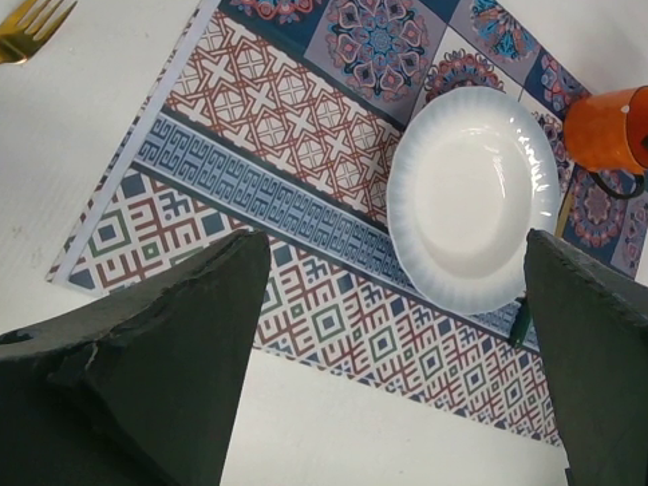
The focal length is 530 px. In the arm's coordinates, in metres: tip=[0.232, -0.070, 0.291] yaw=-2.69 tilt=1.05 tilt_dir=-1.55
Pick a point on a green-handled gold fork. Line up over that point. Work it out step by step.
Green-handled gold fork: at (22, 35)
Spot straight below the gripper: (174, 212)
Error right in the image ≈ -0.093 m
Error up in the image ≈ 0.113 m
Image right, in the arm's axes = (cos(yaw), sin(yaw)) = (cos(-2.69), sin(-2.69)) = (-0.900, -0.436)
Image up, in the arm's axes = (-sin(yaw), cos(yaw)) = (0.436, -0.900)
Move = error right × image right + error up × image up = -0.093 × (-0.900, -0.436) + 0.113 × (0.436, -0.900) = (0.133, -0.061) m
Goal = tip + move = (0.232, -0.070) + (0.133, -0.061) = (0.365, -0.131) m
Length of the move = √(0.133² + (-0.061)²) = 0.146 m
Lined up to begin with (within 0.02 m)? 0.146 ≥ 0.02, so no
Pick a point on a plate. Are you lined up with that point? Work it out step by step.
Plate: at (474, 178)
Spot straight below the gripper: (174, 212)
Error right in the image ≈ 0.274 m
Error up in the image ≈ 0.029 m
Image right, in the arm's axes = (cos(yaw), sin(yaw)) = (cos(-2.69), sin(-2.69)) = (-0.900, -0.436)
Image up, in the arm's axes = (-sin(yaw), cos(yaw)) = (0.436, -0.900)
Move = error right × image right + error up × image up = 0.274 × (-0.900, -0.436) + 0.029 × (0.436, -0.900) = (-0.234, -0.146) m
Goal = tip + move = (0.232, -0.070) + (-0.234, -0.146) = (-0.002, -0.216) m
Length of the move = √((-0.234)² + (-0.146)²) = 0.276 m
Lined up (within 0.02 m)? 0.276 ≥ 0.02, so no
